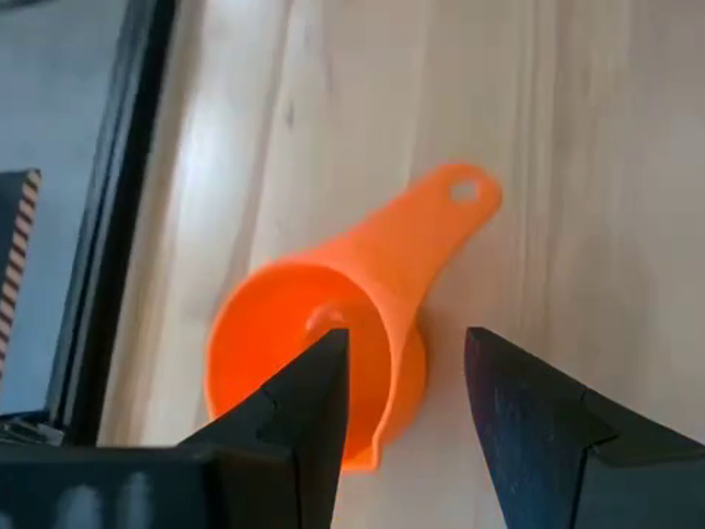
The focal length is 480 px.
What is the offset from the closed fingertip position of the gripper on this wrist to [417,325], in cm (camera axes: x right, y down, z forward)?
(1.6, 0.8, 10.6)

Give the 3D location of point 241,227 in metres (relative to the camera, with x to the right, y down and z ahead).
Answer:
(-0.062, -0.021, 0.272)

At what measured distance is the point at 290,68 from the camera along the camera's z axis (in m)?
0.276

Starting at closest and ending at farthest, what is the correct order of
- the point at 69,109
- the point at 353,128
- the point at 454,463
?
the point at 454,463 → the point at 353,128 → the point at 69,109

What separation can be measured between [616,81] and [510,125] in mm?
45

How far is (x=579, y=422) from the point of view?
0.063 m

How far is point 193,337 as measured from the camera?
274mm

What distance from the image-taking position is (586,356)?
0.598 feet

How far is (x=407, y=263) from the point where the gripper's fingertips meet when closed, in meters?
0.061

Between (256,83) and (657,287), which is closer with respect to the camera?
(657,287)

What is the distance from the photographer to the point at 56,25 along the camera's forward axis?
2068 mm

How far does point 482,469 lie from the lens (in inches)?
7.57

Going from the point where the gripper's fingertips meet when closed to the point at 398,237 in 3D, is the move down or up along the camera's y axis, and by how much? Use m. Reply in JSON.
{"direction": "up", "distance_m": 0.030}

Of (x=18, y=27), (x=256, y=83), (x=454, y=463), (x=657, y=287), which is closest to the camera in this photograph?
(x=657, y=287)

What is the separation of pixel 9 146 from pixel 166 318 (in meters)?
2.269

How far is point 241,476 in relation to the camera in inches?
1.59

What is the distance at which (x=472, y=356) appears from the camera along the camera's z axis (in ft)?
0.323

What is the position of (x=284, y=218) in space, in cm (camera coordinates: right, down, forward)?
(-3.7, -2.5, 26.0)

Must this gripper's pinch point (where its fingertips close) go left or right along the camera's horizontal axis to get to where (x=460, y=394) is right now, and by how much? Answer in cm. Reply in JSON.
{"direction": "right", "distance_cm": 3.2}

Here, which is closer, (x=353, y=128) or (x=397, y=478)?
(x=397, y=478)

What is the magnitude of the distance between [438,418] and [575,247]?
0.302 ft

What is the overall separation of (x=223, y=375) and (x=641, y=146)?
0.193m

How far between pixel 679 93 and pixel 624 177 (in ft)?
0.127

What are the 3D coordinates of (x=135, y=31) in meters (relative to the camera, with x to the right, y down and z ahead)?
(-0.140, -0.151, 0.313)

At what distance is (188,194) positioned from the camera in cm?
29.5

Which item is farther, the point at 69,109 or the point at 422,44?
the point at 69,109

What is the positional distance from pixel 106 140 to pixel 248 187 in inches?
4.37
